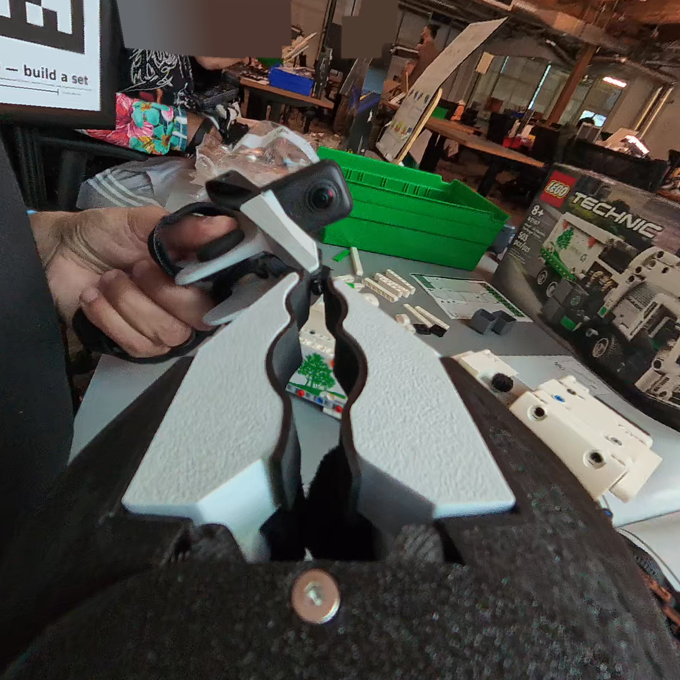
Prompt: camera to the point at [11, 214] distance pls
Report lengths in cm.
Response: Maybe 17.5 centimetres.

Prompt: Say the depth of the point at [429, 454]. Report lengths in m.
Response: About 0.074 metres.

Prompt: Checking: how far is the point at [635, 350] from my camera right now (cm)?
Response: Somewhere near 45.3 centimetres.

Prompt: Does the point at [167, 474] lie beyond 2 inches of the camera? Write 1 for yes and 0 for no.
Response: 1

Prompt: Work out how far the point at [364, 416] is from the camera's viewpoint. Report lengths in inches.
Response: About 3.2 inches.

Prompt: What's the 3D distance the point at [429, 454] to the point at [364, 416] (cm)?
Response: roughly 1.4 centimetres

